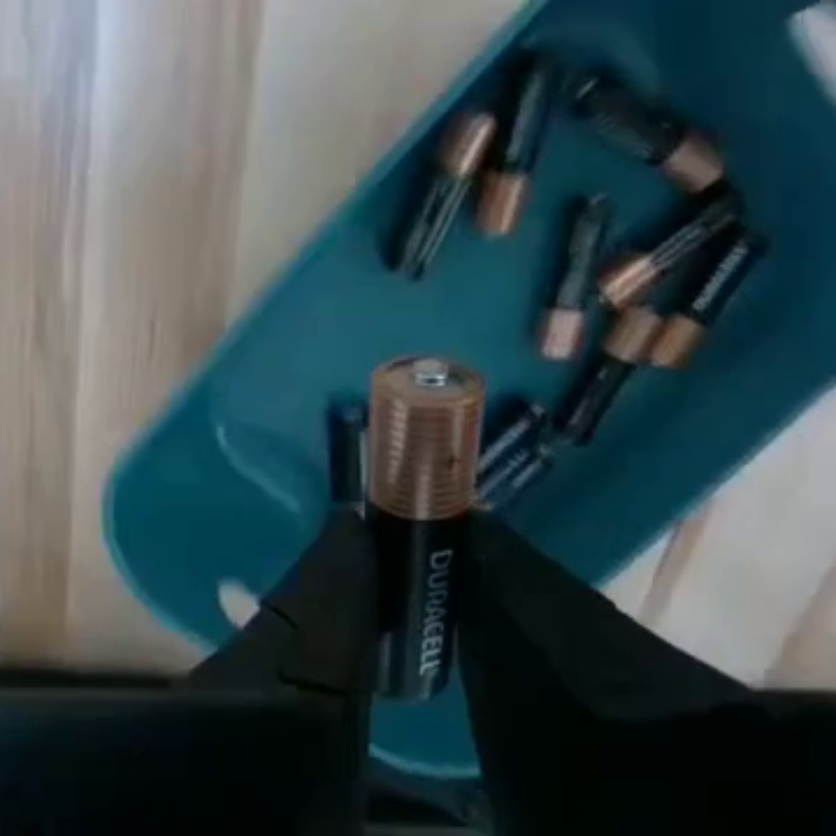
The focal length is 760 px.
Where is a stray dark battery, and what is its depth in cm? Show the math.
Pixel: (472, 128)
Opposite edges: (406, 272), (479, 114)
Size in the image = sqrt((479 - 406)^2 + (272 - 114)^2) = 174 px
Actual size ≈ 5.0 cm
Distance = focal length * actual size / size in the image = 760 * 5.0 / 174 = 21.8 cm
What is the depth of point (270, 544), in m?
0.248
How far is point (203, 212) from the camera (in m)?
0.225
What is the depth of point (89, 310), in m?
0.232
